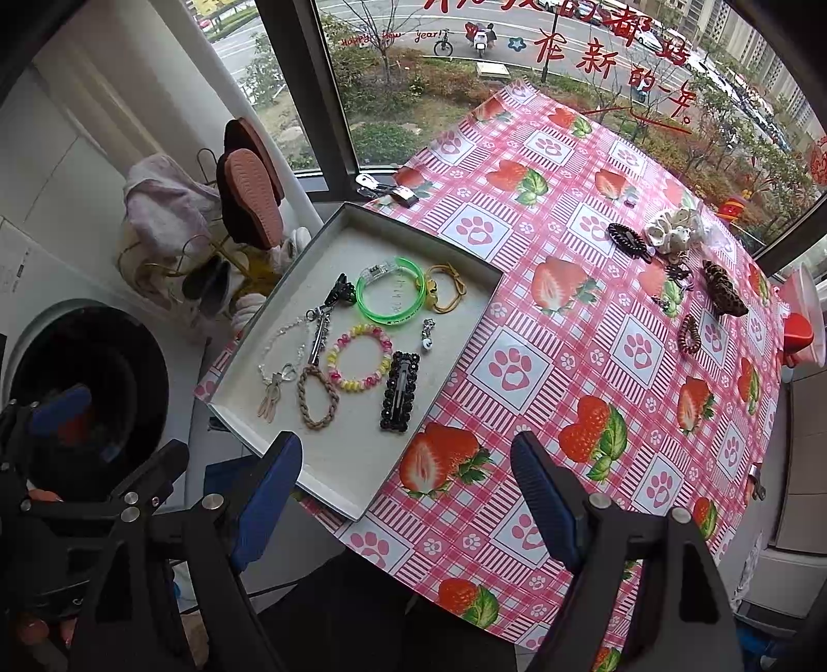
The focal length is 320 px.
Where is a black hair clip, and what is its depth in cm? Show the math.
Pixel: (397, 402)
Edges: (393, 430), (406, 352)
Apparent size = √((406 − 393)² + (430 − 352)²) = 79 px
Real size ≈ 8.1 cm
Distance = focal length × real size ÷ apparent size = 320 × 8.1 ÷ 79 = 32.8 cm
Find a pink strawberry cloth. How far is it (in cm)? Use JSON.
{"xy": [523, 185], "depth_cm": 38.5}
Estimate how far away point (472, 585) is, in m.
0.268
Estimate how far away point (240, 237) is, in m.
0.549
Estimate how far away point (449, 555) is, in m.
0.281
